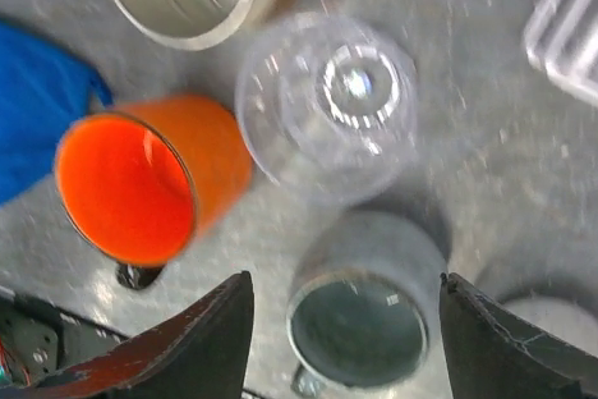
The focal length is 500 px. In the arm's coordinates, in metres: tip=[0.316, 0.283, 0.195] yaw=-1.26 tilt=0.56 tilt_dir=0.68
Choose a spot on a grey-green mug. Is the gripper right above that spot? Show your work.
Grey-green mug: pixel (362, 303)
Going straight down, the gripper lands at: (410, 160)
Gap right in the picture ~ -0.023 m
Gap up in the picture ~ -0.084 m
Picture right, in the arm's axes = (cos(yaw), sin(yaw)) = (cos(-1.26), sin(-1.26)) = (0.306, -0.952)
Picture up, in the arm's axes = (-sin(yaw), cos(yaw)) = (0.952, 0.306)
Move = gap right * picture right + gap up * picture up = -0.023 * (0.306, -0.952) + (-0.084) * (0.952, 0.306) = (-0.087, -0.004) m
New position = tip + move = (0.316, 0.283) + (-0.087, -0.004) = (0.229, 0.279) m
Length of the move = sqrt((-0.087)**2 + (-0.004)**2) = 0.087 m
Lined up (within 0.02 m)? 0.087 >= 0.02, so no
